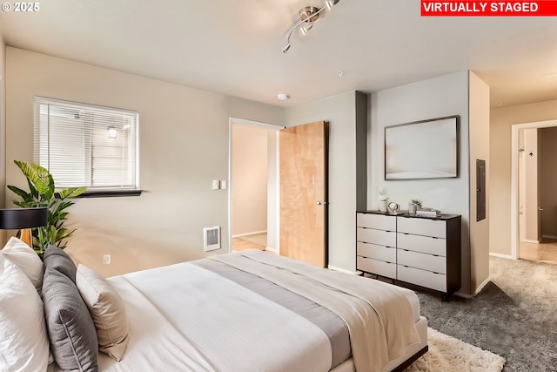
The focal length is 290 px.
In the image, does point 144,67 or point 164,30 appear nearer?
point 164,30

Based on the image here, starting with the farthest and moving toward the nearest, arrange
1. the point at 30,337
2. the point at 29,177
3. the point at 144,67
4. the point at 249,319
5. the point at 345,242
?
1. the point at 345,242
2. the point at 144,67
3. the point at 29,177
4. the point at 249,319
5. the point at 30,337

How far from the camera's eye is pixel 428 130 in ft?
11.6

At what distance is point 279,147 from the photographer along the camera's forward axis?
5027 millimetres

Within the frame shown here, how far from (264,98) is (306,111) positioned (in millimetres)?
754

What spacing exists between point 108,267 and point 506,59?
189 inches

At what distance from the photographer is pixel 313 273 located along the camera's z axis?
7.27 ft

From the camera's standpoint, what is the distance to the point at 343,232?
4.21m

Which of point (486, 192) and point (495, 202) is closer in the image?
point (486, 192)

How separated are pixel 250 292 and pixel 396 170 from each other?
9.26 feet

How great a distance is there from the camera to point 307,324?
57.2 inches

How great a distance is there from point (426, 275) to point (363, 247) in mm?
816

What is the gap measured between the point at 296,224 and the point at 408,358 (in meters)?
2.95

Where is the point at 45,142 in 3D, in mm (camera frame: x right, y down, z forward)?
(-2392, -447, 2955)

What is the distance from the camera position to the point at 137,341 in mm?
1316

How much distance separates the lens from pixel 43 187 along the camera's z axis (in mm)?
2572

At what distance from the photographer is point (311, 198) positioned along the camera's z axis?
14.7ft

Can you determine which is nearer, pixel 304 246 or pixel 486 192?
pixel 486 192

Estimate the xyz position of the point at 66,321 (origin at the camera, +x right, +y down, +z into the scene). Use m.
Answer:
(-0.80, 0.51, 1.08)

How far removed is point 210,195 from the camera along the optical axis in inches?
163

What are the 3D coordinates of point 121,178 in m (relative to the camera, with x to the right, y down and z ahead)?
(-1.89, -0.09, 3.46)

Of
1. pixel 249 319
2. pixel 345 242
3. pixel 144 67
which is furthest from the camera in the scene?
pixel 345 242

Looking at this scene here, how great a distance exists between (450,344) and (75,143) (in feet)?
13.3
